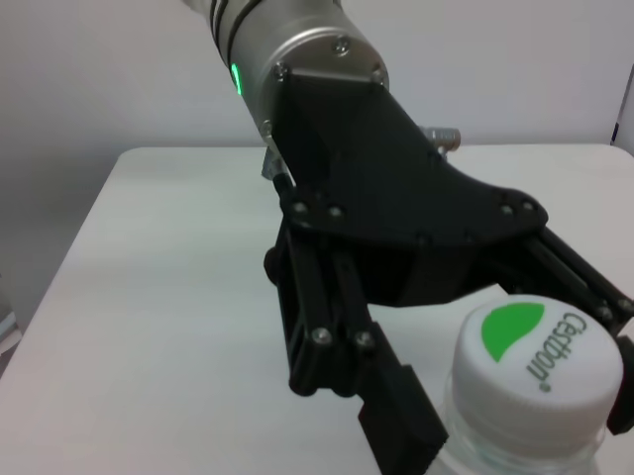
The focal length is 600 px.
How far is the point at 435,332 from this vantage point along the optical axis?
1.473ft

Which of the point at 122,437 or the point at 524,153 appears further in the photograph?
the point at 524,153

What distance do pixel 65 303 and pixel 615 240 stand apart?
48.2cm

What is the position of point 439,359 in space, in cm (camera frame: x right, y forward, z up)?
(8.2, 42.6, -8.6)

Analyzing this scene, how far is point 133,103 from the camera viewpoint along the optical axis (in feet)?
2.256

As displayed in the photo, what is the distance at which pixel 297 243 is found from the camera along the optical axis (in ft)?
0.586

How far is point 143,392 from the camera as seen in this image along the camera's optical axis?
0.396 meters

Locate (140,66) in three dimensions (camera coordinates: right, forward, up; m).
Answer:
(-0.202, 0.665, 0.190)

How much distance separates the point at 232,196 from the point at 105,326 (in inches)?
8.34

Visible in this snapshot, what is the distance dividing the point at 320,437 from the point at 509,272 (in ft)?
0.679

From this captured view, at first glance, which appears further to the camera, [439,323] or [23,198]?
[23,198]

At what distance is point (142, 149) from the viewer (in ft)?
2.309

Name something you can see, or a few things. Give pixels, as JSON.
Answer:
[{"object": "cap", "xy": [535, 361]}]

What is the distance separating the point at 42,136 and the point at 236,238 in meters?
0.311

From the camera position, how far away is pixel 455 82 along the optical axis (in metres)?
0.704

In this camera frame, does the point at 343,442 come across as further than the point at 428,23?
No

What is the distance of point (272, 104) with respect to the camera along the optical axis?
10.09 inches

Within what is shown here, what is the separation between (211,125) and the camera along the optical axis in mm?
710
